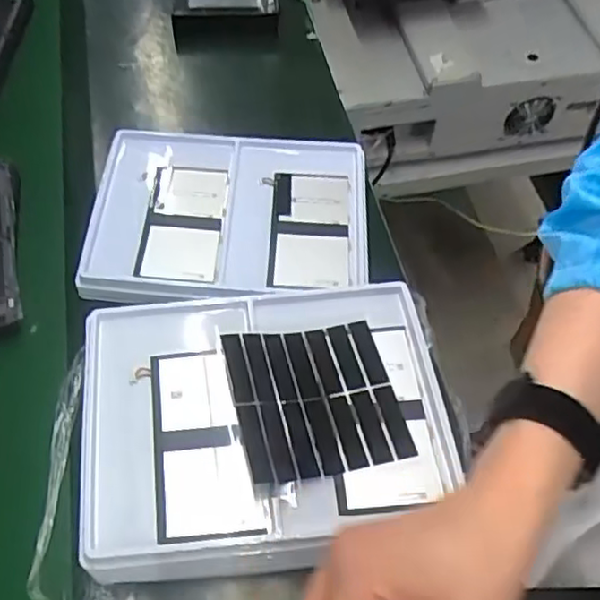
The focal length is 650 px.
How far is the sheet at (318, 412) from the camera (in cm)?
59.8
